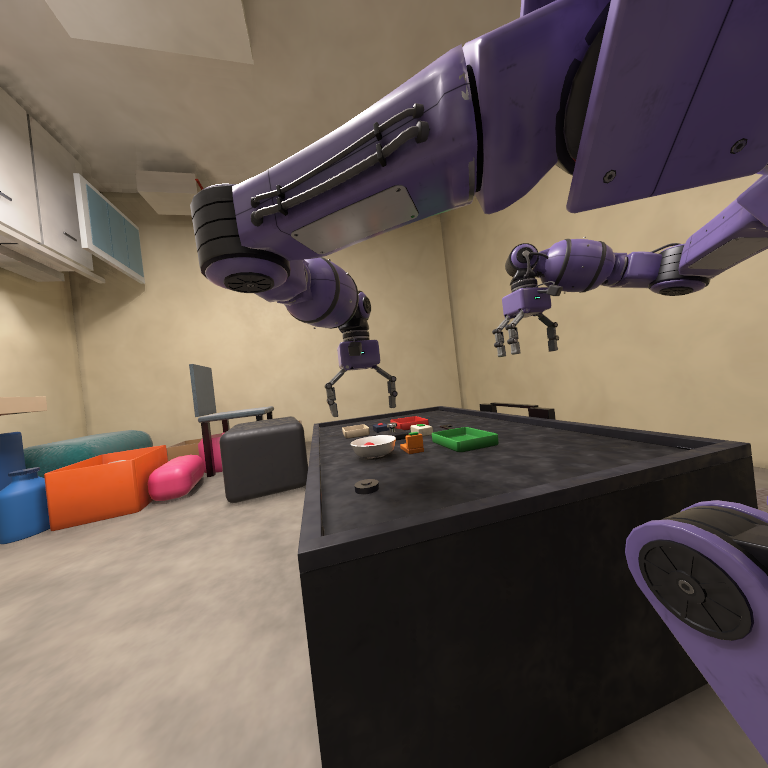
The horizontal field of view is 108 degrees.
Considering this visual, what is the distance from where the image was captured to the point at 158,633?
0.748m

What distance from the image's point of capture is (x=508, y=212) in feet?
8.862

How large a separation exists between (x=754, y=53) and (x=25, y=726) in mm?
1308

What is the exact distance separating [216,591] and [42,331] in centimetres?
327.3

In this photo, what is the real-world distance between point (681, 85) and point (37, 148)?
12.666 feet

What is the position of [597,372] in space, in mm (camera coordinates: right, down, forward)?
(1559, -84, 2024)

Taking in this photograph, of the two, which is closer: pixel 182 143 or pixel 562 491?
pixel 562 491

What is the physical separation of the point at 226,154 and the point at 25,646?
357.4 cm

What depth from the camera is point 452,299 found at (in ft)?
12.890

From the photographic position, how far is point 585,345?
2090 millimetres

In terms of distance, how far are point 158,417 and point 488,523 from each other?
3.727 m

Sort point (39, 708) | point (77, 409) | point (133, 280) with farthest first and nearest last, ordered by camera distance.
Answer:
point (133, 280)
point (77, 409)
point (39, 708)

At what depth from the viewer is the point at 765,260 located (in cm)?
123.3

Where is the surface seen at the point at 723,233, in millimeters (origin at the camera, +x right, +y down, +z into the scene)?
(568, -252, 463)

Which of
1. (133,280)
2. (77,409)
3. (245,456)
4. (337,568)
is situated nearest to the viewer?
(337,568)

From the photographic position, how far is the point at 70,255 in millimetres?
2343

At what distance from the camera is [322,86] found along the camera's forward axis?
2.192m

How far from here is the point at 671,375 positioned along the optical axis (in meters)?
1.605

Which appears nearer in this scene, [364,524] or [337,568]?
[337,568]

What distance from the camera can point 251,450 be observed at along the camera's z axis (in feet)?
5.372

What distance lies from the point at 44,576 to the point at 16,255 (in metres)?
2.566

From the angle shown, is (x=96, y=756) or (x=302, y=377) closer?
(x=96, y=756)

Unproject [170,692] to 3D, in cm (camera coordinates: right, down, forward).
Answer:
(-45.4, 65.6, 59.0)
